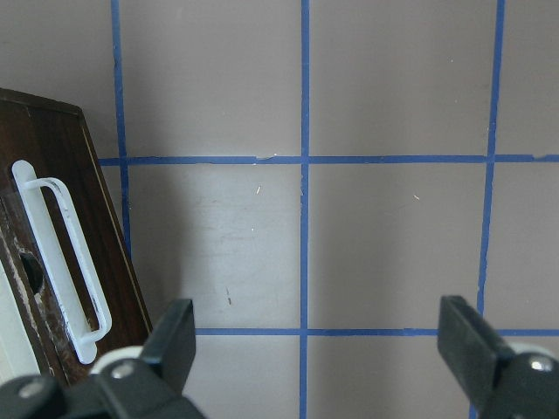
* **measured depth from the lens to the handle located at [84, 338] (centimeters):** 39.1
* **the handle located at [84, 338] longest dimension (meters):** 0.164
